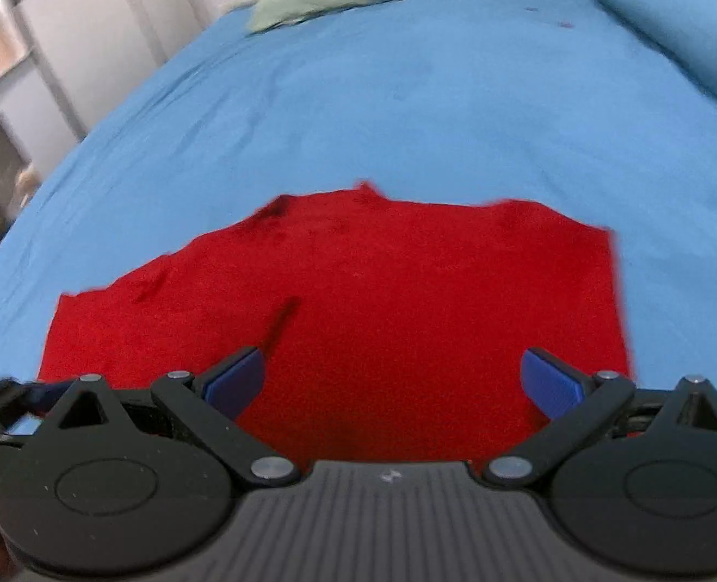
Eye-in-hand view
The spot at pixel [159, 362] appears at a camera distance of 26.9 centimeters.
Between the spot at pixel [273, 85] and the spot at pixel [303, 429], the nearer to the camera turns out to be the spot at pixel [303, 429].
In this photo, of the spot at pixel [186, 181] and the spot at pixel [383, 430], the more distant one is the spot at pixel [186, 181].
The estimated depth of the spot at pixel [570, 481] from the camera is 5.1 centimeters.
